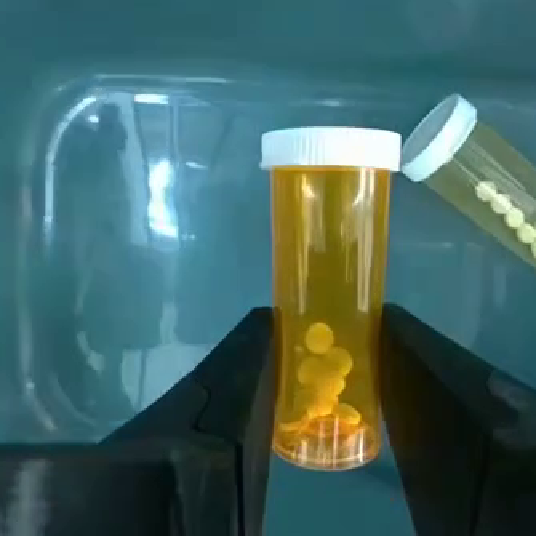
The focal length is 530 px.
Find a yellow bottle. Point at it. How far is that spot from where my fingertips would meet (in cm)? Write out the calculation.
Where the fingertips would meet: pixel (335, 333), depth ~ 10.9 cm
Yellow bottle: pixel (332, 165), depth ~ 8.7 cm
Forward = object depth - fingertip depth = 8.7 - 10.9 = -2.2 cm
Right of the fingertips ~ -0.3 cm
Down from the fingertips ~ -3.1 cm
Distance = sqrt(forward**2 + right**2 + down**2) = sqrt((-2.2)**2 + (-0.3)**2 + (-3.1)**2) = 3.8 cm
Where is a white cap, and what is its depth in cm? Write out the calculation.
Pixel: (436, 141)
Opposite edges: (406, 175), (468, 100)
Span in pixels = sqrt((468 - 406)**2 + (175 - 100)**2) = 97 px
Real span ~ 2.7 cm
Depth = focal length * real span / span in pixels = 530 * 2.7 / 97 = 14.8 cm
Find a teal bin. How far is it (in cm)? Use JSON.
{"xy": [48, 96], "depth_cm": 14.4}
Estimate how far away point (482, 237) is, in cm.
16.8
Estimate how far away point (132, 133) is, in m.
0.15
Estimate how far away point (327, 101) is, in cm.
15.8
